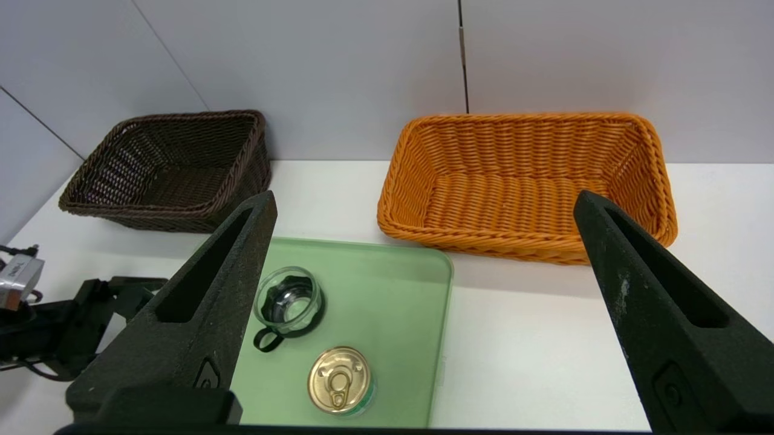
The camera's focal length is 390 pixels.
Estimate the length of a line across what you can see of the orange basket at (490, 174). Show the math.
Actual size ≈ 29.8 cm
Opposite edges: (383, 188), (670, 188)
Size in pixels = 670 - 383 = 287 px
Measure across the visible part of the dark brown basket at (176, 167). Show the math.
Actual size ≈ 30.1 cm
Opposite edges: (71, 179), (270, 168)
Size in pixels = √((270 - 71)² + (179 - 168)²) = 199 px
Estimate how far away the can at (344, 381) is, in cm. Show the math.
Actual size ≈ 6.8 cm
Opposite edges: (308, 381), (373, 381)
Size in pixels = 373 - 308 = 65 px
Distance from the camera = focal length × actual size / size in pixels = 390 × 6.8 / 65 = 40.8 cm
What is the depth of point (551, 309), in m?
0.427
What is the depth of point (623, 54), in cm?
41.6
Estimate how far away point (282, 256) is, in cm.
54.7
